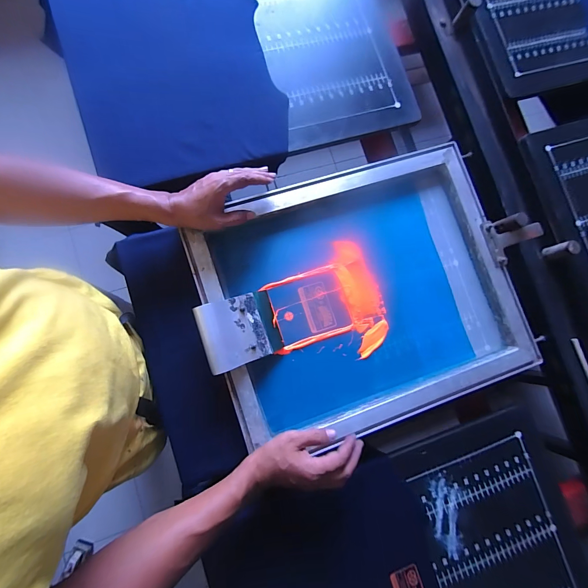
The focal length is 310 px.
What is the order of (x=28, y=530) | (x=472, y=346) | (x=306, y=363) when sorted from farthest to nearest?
1. (x=472, y=346)
2. (x=306, y=363)
3. (x=28, y=530)

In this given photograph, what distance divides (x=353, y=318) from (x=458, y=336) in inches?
7.45

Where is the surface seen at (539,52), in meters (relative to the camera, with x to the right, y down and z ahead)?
(0.496, -0.494, 0.671)

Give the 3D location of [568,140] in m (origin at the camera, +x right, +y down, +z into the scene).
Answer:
(0.540, -0.304, 0.659)

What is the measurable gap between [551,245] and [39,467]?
2.529ft

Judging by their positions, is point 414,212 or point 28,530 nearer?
point 28,530

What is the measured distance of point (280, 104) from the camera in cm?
57.0

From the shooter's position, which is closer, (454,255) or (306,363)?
(306,363)

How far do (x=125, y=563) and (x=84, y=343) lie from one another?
24.6 centimetres

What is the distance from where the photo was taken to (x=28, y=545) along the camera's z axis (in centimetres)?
19.1

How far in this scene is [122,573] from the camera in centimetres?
32.8

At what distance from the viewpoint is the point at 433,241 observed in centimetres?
59.1

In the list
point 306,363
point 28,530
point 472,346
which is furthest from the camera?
point 472,346

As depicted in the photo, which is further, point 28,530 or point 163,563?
point 163,563

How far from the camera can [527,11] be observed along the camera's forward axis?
67.8cm

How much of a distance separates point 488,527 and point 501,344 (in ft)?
0.988

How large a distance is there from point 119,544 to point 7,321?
0.946 feet

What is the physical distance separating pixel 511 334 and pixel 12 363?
26.38 inches

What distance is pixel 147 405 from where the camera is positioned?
1.353ft

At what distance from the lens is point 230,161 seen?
53.6 cm

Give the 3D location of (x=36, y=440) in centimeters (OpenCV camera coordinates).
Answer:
(-18.5, 10.5, 21.5)

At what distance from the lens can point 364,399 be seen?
1.749 ft

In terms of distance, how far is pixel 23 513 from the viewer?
0.622 ft
